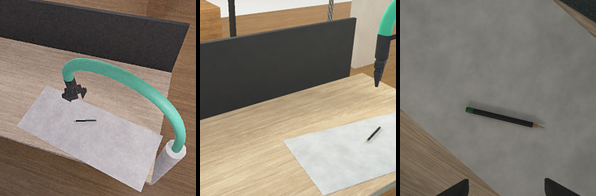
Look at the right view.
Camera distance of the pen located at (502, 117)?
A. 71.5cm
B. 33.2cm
B. 33.2cm
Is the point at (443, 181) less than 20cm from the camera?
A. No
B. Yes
A. No
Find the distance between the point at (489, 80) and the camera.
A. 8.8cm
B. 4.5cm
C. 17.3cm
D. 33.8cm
D. 33.8cm
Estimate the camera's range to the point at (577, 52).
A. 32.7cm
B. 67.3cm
A. 32.7cm
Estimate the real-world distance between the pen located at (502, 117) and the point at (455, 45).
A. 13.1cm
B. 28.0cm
A. 13.1cm
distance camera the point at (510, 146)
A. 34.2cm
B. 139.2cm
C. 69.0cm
A. 34.2cm
